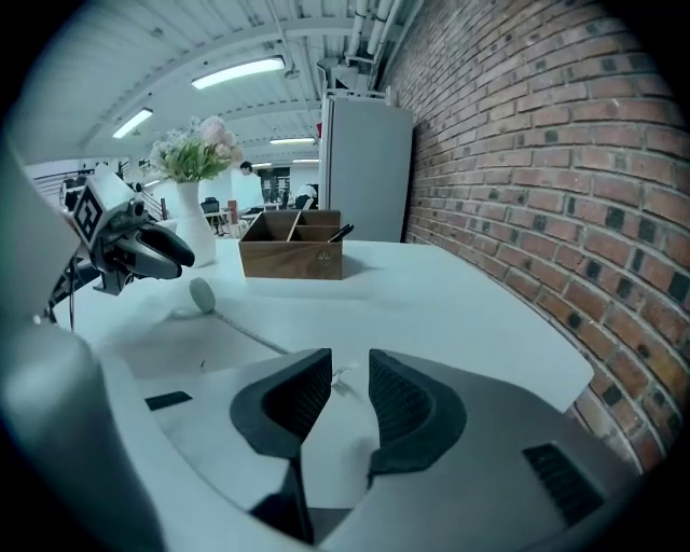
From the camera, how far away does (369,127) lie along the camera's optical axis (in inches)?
30.31

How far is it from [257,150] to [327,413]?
5437 mm

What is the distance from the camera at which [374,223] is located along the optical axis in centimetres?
102.1

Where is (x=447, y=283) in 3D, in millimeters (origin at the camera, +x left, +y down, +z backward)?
(-213, 22, -313)

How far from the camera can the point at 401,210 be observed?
995 millimetres

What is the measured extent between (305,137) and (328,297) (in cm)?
488.8

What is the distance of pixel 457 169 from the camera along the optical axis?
561 mm

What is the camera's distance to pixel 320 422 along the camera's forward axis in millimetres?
99

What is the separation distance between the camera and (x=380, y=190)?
3.064ft

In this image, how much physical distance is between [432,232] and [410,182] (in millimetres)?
470

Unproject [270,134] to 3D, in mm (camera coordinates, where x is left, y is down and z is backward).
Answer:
(2024, -3652, -3314)

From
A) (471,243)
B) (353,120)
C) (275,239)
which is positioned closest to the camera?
(275,239)

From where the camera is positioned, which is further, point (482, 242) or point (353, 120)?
point (353, 120)

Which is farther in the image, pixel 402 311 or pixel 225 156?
pixel 225 156

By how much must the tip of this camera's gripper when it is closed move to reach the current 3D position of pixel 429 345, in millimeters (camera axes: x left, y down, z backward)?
(-104, 33, -64)

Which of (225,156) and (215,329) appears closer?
(215,329)

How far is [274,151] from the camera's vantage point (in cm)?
357.8

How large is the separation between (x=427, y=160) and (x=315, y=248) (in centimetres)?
94.2

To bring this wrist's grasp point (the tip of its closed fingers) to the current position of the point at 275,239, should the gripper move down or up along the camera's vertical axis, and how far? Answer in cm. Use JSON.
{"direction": "up", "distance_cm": 13.2}

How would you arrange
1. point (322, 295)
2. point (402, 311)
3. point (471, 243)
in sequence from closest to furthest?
point (402, 311) → point (322, 295) → point (471, 243)

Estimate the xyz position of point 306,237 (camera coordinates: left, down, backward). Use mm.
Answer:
(81, -71, -321)

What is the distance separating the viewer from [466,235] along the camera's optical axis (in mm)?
563

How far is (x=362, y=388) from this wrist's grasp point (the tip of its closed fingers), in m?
0.058

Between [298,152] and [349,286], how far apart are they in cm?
479.5

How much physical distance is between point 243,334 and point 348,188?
95.9cm

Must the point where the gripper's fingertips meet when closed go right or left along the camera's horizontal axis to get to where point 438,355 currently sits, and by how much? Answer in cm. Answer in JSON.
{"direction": "right", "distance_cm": 10.9}

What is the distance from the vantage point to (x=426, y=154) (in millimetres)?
780
